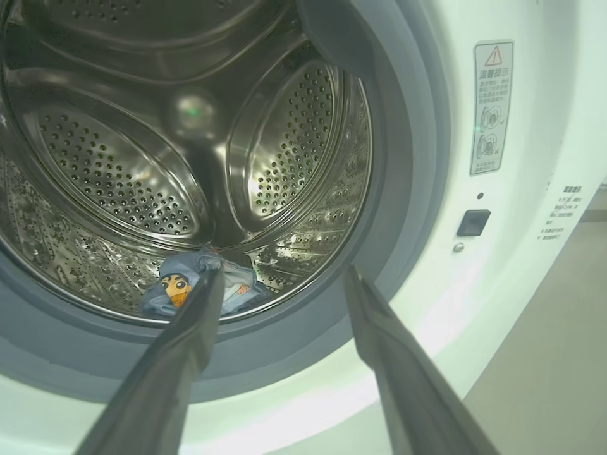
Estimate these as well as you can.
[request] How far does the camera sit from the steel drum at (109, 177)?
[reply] The depth is 50.2 cm.
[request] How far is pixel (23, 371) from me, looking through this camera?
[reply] Estimated at 18.9 cm.
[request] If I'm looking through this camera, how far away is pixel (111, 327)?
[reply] 26.8 cm, roughly.
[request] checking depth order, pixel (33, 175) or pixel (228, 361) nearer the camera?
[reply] Pixel (228, 361) is the nearer one.
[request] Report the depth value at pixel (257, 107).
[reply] It's roughly 49.0 cm from the lens.
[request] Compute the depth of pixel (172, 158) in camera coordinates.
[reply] It's about 49.9 cm away.
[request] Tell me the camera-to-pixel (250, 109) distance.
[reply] 48.7 cm from the camera.
